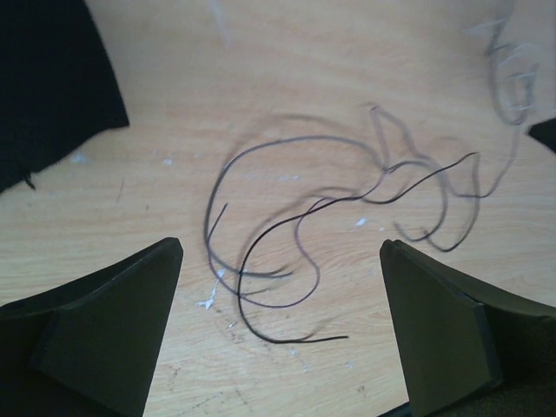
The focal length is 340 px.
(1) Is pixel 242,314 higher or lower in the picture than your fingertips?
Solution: Pixel 242,314 is lower in the picture.
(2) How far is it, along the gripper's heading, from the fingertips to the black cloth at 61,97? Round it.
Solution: 5 inches or so.
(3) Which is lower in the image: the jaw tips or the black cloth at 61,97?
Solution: The jaw tips are lower in the image.
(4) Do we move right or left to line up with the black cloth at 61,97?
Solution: Easy: left.
